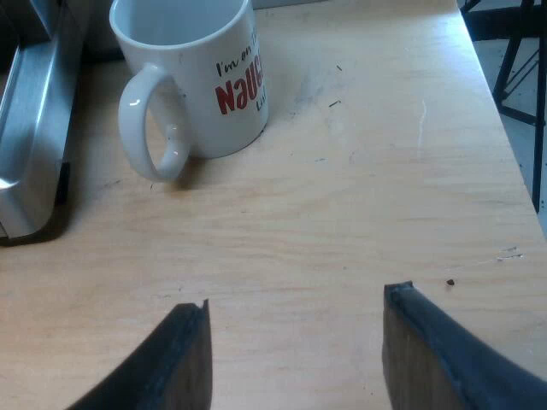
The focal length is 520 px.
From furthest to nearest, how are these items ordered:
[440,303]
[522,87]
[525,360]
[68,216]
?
[522,87], [68,216], [440,303], [525,360]

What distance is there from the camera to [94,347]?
29.2cm

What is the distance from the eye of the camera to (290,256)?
0.31 meters

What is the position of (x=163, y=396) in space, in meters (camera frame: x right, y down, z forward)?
(-0.019, 0.030, 0.087)

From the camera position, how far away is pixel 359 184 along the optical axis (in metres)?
0.34

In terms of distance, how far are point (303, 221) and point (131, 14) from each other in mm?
163

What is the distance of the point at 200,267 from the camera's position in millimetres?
313

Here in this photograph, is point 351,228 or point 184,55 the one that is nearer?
point 184,55

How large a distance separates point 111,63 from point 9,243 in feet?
0.56

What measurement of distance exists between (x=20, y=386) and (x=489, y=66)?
139.2 centimetres

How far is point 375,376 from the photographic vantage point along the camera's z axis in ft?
0.88

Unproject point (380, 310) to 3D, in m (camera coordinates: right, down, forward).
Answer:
(0.055, 0.053, 0.287)

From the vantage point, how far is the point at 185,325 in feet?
0.36

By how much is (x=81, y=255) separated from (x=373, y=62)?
249mm

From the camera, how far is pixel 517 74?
1275mm

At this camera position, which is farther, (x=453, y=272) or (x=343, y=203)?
(x=343, y=203)

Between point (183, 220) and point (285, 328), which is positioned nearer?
point (285, 328)

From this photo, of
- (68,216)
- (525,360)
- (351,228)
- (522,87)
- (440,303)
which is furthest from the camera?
(522,87)

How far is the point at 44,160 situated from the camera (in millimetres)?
322

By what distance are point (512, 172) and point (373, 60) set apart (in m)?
0.14

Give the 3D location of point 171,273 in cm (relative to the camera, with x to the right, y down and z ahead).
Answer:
(-6.6, 3.5, 31.3)

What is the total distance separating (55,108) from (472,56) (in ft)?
0.97

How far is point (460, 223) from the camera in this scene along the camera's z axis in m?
0.31
